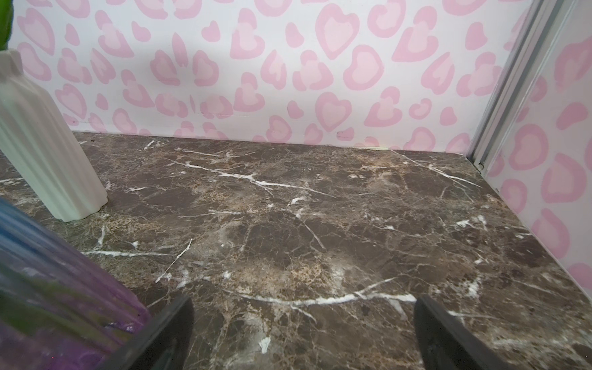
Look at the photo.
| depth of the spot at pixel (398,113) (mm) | 438 |
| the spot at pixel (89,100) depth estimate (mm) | 533 |
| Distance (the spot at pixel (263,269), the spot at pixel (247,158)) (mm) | 230 |
